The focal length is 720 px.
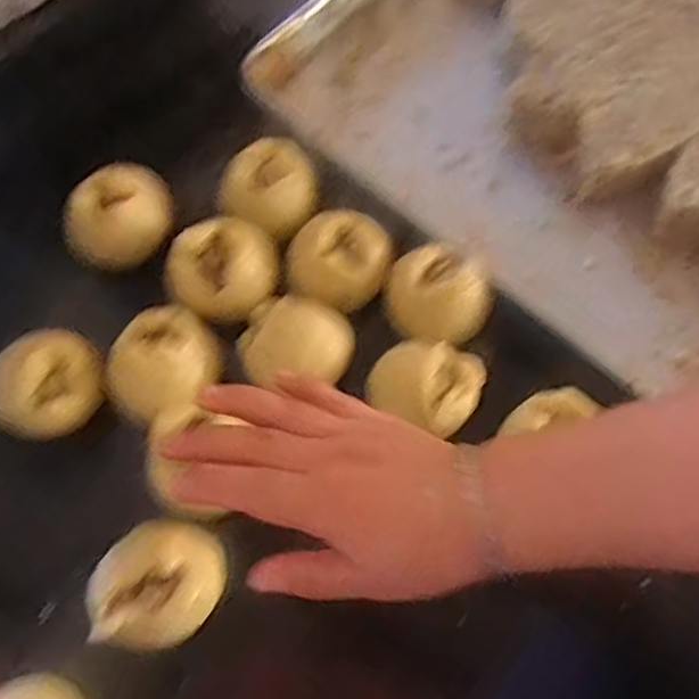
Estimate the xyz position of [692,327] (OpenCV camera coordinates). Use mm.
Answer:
(271, -18, 565)

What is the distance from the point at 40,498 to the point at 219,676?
1.468 feet

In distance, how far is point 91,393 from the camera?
1.650 feet

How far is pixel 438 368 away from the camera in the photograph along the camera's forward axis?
0.495 meters

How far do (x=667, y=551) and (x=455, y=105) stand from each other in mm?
435

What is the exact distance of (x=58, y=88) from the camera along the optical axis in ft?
2.429

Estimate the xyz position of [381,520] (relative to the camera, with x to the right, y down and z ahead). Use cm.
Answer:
(1.6, 8.2, 34.2)

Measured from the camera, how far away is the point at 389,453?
356 mm

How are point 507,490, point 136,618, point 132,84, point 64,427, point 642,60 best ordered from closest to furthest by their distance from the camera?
point 507,490 → point 136,618 → point 64,427 → point 642,60 → point 132,84

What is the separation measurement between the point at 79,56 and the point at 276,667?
61.0 centimetres

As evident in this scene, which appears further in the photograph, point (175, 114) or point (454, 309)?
point (175, 114)

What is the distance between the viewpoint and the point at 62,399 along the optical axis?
49.3 cm

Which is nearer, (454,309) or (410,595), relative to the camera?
(410,595)

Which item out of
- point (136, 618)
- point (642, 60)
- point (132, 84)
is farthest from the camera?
point (132, 84)

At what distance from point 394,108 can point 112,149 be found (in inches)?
13.27

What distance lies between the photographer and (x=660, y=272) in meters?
0.586

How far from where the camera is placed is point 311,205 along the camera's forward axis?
57.5 centimetres

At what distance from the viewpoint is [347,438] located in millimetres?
358

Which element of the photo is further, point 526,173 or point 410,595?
point 526,173

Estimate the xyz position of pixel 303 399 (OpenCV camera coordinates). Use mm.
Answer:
(-24, 26, 377)

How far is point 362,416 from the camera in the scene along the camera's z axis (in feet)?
1.225

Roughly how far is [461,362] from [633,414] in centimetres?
19.0

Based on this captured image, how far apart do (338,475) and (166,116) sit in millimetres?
577
